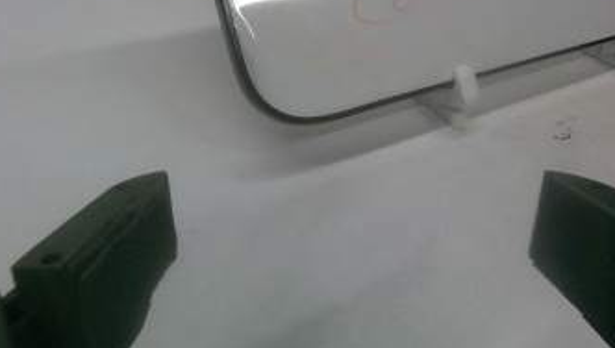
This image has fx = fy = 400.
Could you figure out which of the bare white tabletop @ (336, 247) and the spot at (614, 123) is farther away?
the spot at (614, 123)
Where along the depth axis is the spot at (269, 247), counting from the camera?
0.171 m
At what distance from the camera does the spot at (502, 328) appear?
0.153 m
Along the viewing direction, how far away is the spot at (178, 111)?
0.227 m
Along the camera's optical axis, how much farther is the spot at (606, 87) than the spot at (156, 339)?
0.135 m
